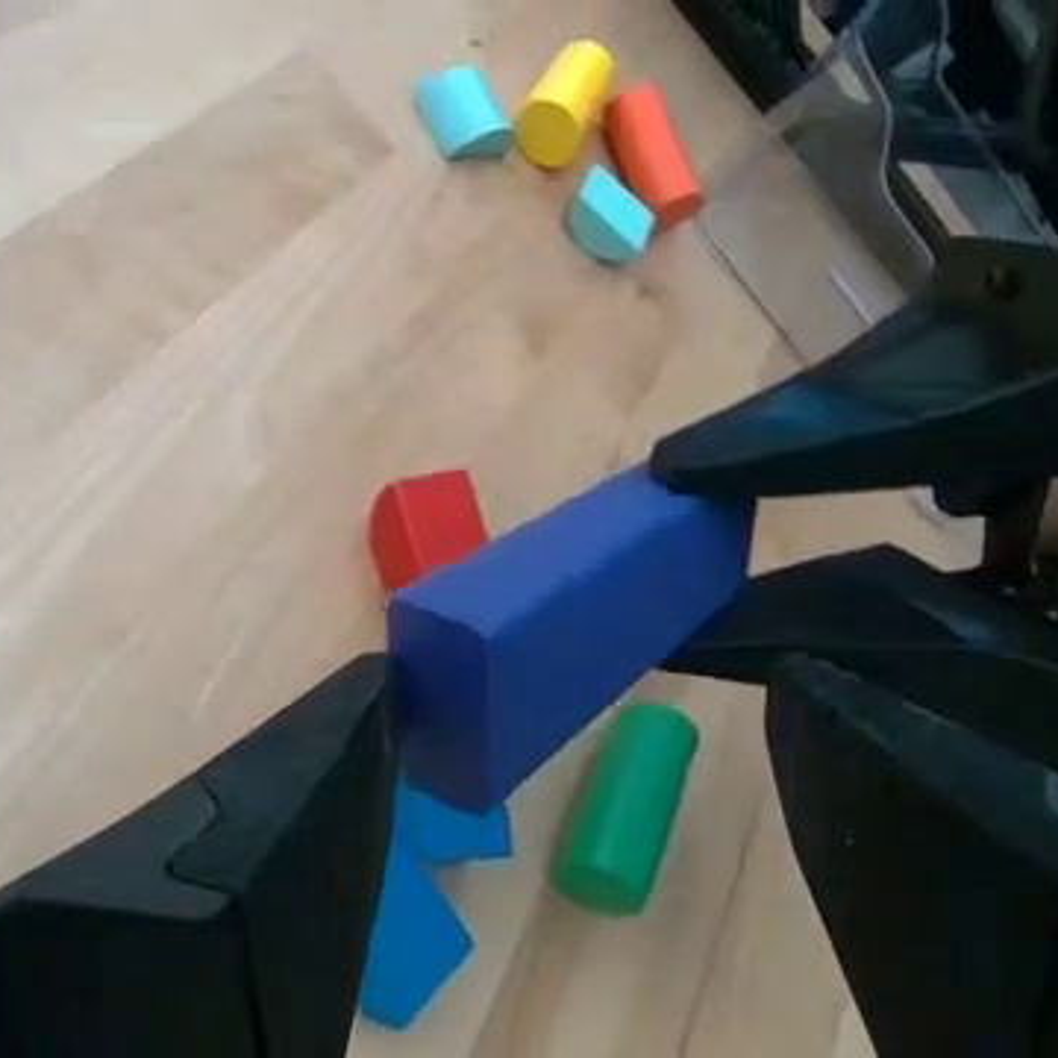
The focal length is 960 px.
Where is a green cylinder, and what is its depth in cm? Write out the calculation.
Pixel: (627, 809)
Endpoints: (590, 910), (659, 701)
Apparent size = √((659 − 590)² + (910 − 701)²) = 220 px
Physical size ≈ 6.9 cm
Depth = focal length × physical size ÷ apparent size = 960 × 6.9 ÷ 220 = 30.1 cm
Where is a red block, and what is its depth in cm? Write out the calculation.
Pixel: (427, 524)
Endpoints: (371, 545), (479, 509)
Apparent size = √((479 − 371)² + (545 − 509)²) = 114 px
Physical size ≈ 3.5 cm
Depth = focal length × physical size ÷ apparent size = 960 × 3.5 ÷ 114 = 29.5 cm
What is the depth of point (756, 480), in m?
0.140
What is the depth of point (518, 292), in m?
0.374
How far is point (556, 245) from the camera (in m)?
0.400
